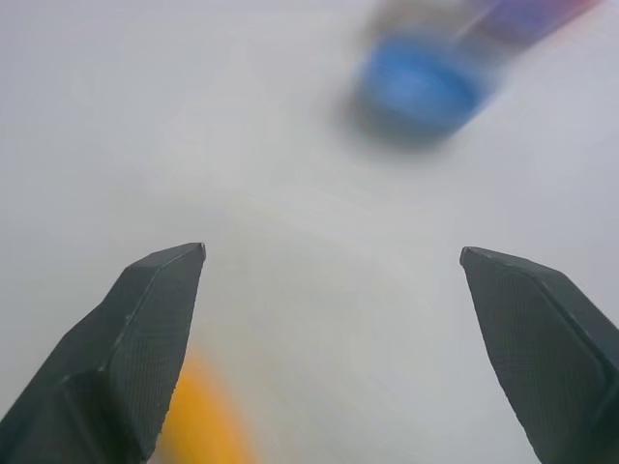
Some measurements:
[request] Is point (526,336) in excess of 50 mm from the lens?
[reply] yes
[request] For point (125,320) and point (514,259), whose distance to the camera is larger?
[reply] point (514,259)
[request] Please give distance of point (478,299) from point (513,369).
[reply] 20 mm
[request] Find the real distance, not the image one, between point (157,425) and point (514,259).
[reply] 82 mm
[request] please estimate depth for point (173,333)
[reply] 79 mm
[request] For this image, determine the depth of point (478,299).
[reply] 96 mm
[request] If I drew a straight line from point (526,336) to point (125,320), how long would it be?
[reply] 74 mm
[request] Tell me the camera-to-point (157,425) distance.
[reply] 71 mm
